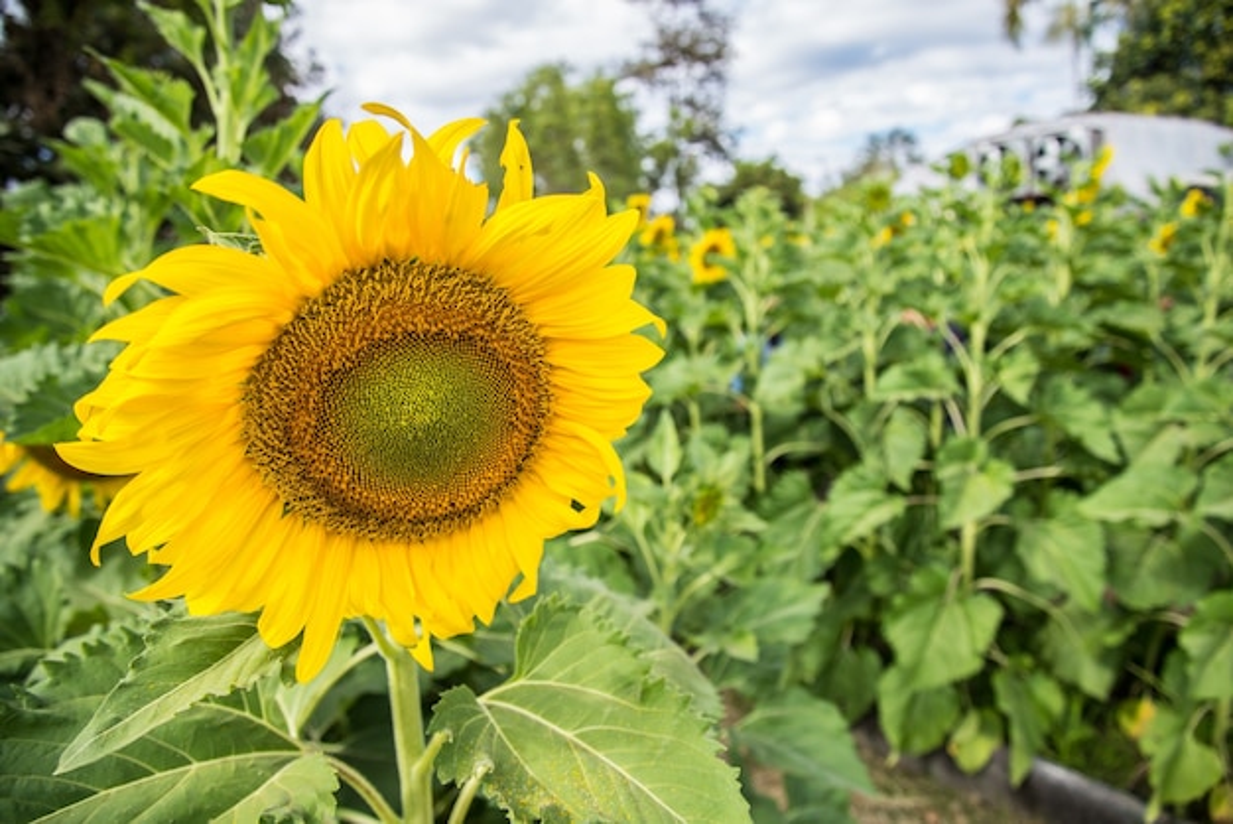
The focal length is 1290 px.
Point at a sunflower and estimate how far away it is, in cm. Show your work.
Location: (373, 395)
Endpoints: (95, 560), (633, 229)
Apparent size = √((633 - 95)² + (560 - 229)²) = 632 px
Real size ≈ 22.1 cm
Depth = focal length · real size / apparent size = 1290 · 22.1 / 632 = 45.1 cm
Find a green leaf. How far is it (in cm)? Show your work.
Location: (172, 681)
Endpoints: (58, 767), (255, 623)
Apparent size = √((255 - 58)² + (767 - 623)²) = 244 px
Real size ≈ 8.2 cm
Depth = focal length · real size / apparent size = 1290 · 8.2 / 244 = 43.4 cm
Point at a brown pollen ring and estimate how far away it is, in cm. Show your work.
Location: (400, 403)
Endpoints: (255, 466), (542, 343)
Apparent size = √((542 - 255)² + (466 - 343)²) = 312 px
Real size ≈ 11.0 cm
Depth = focal length · real size / apparent size = 1290 · 11.0 / 312 = 45.5 cm
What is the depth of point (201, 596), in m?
0.442
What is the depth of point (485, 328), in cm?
46.4
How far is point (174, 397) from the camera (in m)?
0.419
